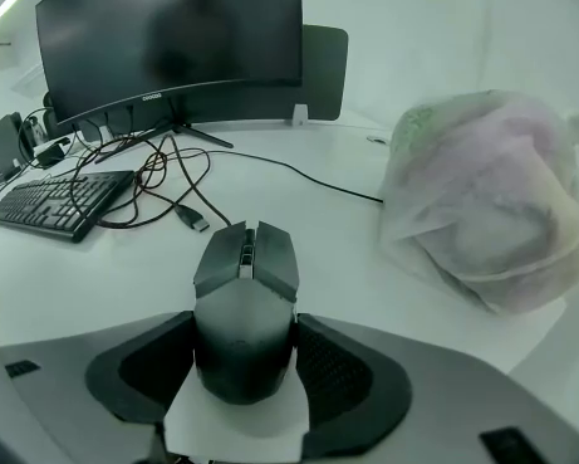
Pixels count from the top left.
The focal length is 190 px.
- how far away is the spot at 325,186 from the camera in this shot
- 25.7cm
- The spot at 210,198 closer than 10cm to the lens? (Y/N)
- N
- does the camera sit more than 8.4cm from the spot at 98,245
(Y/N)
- Y
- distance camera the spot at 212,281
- 9.0cm
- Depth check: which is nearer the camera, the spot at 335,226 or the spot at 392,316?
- The spot at 392,316
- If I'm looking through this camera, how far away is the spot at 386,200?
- 21.0cm
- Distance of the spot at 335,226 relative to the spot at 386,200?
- 6.8cm
